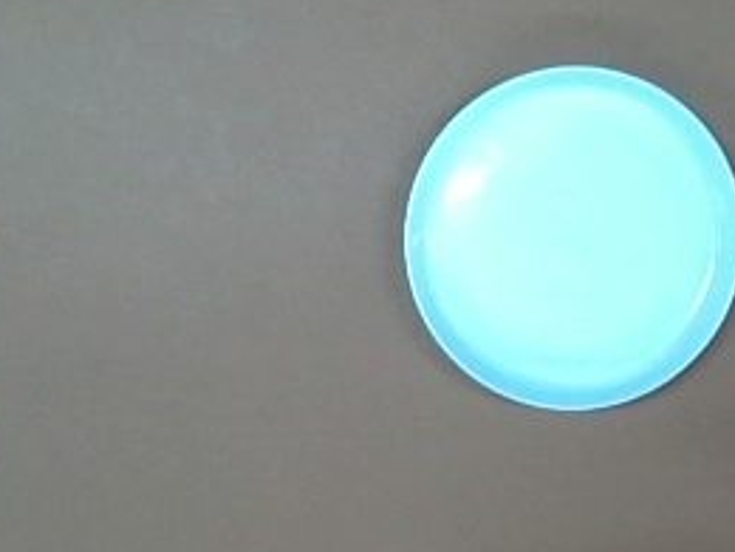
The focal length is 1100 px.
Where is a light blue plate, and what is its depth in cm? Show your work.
Location: (575, 242)
Opposite edges: (520, 77), (628, 399)
Size in the image = sqrt((628 - 520)**2 + (399 - 77)**2) = 340 px
Actual size ~ 18.4 cm
Depth = focal length * actual size / size in the image = 1100 * 18.4 / 340 = 59.5 cm
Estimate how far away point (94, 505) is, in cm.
65.3
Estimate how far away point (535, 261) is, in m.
0.610
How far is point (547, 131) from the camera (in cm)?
59.6
